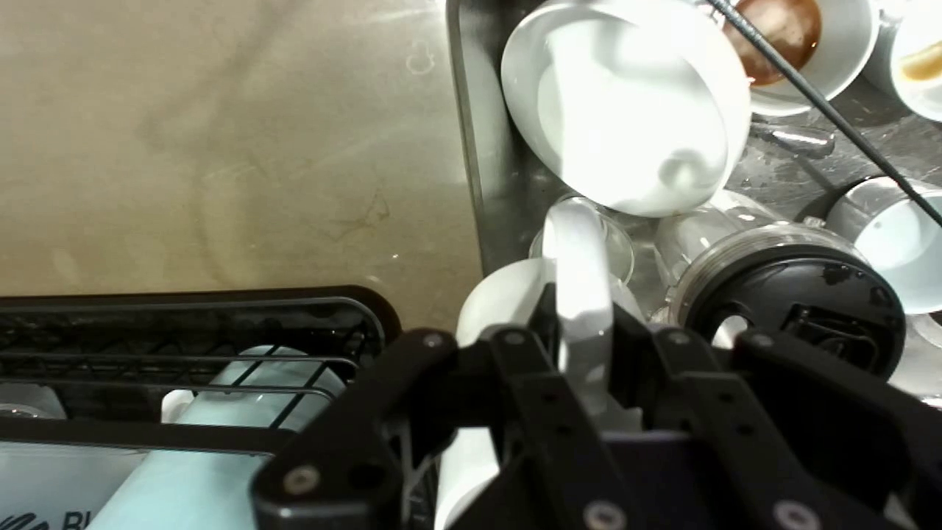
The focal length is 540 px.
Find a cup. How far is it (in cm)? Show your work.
Location: (629, 116)
Edge pixels: (508, 108), (748, 108)
Apparent size = 748 − 508 = 240 px
Real size ≈ 15.5 cm
Depth = focal length × real size / apparent size = 540 × 15.5 / 240 = 34.9 cm
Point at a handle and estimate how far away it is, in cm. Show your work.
Location: (574, 232)
Edge pixels: (566, 200), (596, 414)
Apparent size = √((596 − 566)² + (414 − 200)²) = 216 px
Real size ≈ 6.4 cm
Depth = focal length × real size / apparent size = 540 × 6.4 / 216 = 16.0 cm
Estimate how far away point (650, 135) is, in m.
0.345
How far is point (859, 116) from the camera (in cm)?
39.2
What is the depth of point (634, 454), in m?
0.090
